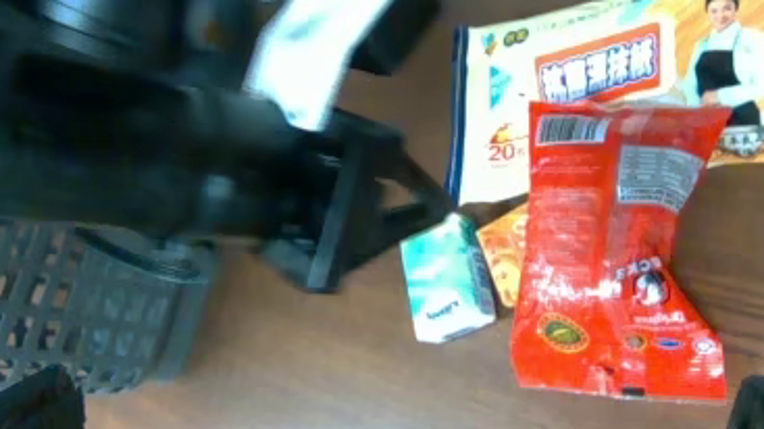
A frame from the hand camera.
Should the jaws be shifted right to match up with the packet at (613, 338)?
yes
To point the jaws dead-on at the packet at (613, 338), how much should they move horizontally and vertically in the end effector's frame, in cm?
right by 10.7; down by 15.4
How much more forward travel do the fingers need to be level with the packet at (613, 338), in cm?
20.5
